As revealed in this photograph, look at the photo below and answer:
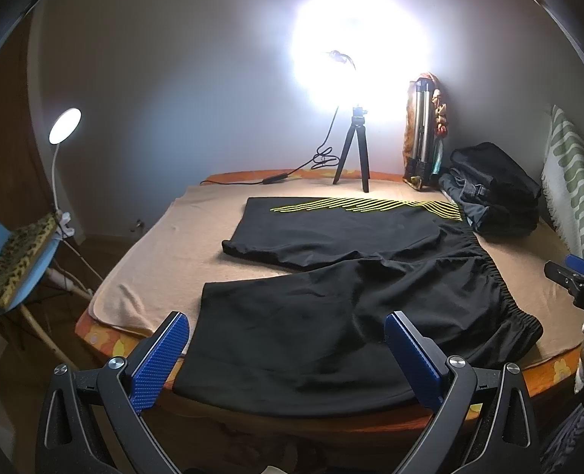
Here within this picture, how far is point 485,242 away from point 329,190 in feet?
1.25

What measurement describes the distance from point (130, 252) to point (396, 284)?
0.51 meters

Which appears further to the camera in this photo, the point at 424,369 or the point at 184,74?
the point at 184,74

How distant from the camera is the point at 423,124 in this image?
47.7 cm

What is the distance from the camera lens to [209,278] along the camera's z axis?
33.5 centimetres

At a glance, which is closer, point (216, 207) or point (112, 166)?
point (216, 207)

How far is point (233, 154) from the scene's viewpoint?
685 millimetres

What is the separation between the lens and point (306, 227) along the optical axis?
41.3 centimetres

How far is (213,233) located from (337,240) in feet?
0.77

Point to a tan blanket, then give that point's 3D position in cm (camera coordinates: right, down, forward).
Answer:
(170,251), at (-23.4, 2.7, 40.4)

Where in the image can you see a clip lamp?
(66, 126)

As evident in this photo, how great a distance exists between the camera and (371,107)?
1.740 feet

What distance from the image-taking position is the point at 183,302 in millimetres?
300

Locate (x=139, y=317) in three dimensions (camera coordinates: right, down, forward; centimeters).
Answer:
(-21.9, 11.3, 26.4)

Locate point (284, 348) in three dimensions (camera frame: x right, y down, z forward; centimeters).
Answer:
(-0.8, 12.2, 23.2)

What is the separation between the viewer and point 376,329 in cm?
23.6

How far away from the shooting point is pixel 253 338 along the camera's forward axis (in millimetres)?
246

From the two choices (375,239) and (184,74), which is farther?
(184,74)

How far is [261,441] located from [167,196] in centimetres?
88.9
